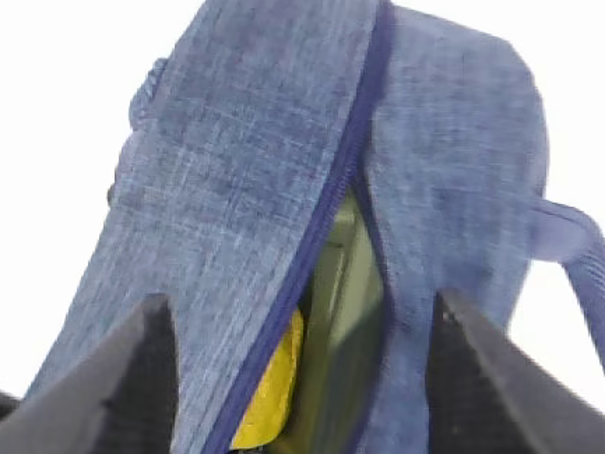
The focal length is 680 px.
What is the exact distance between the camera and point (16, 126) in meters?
0.360

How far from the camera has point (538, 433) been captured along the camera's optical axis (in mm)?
78

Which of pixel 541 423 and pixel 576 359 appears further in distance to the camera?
pixel 576 359

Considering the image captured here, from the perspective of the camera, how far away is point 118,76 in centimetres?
35.8

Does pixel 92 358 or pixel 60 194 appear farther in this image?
pixel 60 194

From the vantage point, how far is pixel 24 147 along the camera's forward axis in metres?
0.360

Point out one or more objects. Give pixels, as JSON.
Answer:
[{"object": "yellow lemon", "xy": [270, 382]}, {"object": "pale green lunch box", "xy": [345, 317]}, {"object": "lunch bag", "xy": [259, 136]}]

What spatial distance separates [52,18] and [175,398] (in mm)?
300

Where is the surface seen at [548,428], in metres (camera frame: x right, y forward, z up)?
(0.028, 0.079, -0.023)

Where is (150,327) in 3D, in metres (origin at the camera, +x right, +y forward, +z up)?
(-0.023, 0.105, -0.015)

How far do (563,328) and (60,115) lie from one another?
0.912 ft

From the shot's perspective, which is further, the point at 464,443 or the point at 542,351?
the point at 542,351

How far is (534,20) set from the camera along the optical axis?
1.120 ft

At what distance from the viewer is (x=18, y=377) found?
0.359 meters

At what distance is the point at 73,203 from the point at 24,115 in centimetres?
5.4

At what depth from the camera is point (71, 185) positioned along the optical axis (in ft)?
1.175

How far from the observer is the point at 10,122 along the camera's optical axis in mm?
360

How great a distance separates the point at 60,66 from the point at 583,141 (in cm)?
27.1
